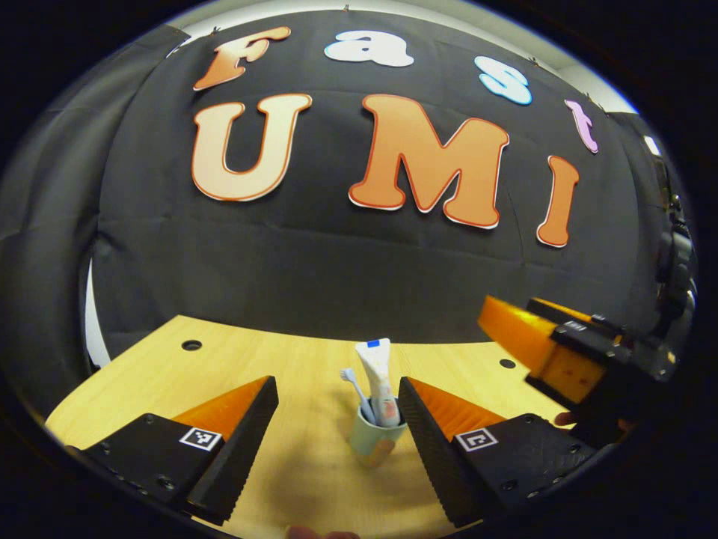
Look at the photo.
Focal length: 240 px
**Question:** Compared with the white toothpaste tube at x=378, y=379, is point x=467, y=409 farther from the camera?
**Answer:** no

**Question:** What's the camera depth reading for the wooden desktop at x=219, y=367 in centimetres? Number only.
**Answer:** 43.1

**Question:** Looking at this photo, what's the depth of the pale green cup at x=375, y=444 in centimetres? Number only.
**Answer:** 24.6

